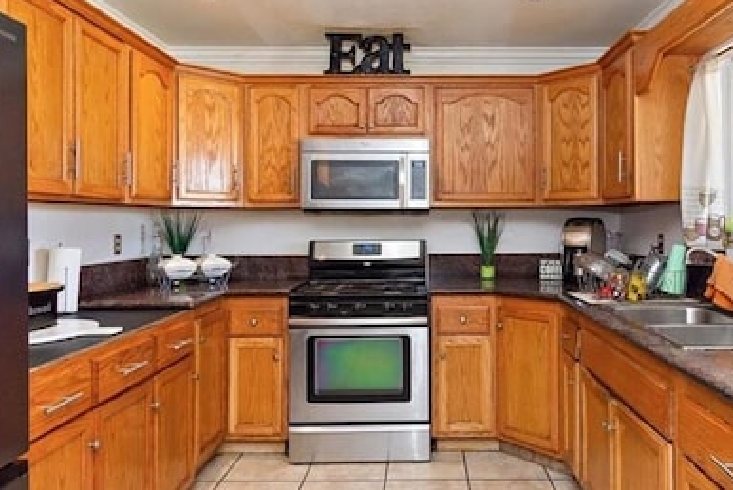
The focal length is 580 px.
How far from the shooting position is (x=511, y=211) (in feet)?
12.0

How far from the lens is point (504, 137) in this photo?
336 centimetres

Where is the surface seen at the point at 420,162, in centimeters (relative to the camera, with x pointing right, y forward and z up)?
(32, 328, 47)

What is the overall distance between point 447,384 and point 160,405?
1438 millimetres

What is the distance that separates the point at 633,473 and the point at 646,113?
5.43 feet

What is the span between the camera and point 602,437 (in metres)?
2.13

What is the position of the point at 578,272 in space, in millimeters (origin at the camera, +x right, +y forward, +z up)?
(1220, 3207, -158)

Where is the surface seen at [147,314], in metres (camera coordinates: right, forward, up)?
(-0.90, 2.53, -0.29)

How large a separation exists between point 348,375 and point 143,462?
112 centimetres

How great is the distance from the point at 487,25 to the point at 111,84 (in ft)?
6.29

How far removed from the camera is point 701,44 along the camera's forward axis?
7.59 ft

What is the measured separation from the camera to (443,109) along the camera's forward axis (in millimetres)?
3391

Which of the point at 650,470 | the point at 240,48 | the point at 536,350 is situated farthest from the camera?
the point at 240,48

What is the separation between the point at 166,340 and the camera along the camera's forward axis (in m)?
2.47

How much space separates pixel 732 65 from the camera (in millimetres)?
2430

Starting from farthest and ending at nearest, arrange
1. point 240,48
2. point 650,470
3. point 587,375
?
point 240,48
point 587,375
point 650,470

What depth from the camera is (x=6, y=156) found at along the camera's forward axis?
137 cm

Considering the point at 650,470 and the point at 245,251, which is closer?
the point at 650,470

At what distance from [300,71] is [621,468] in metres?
2.91

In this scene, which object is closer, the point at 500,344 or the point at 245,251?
the point at 500,344

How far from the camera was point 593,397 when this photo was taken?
228 centimetres

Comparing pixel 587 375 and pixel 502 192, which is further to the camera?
pixel 502 192

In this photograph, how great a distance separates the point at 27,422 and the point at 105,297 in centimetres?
169
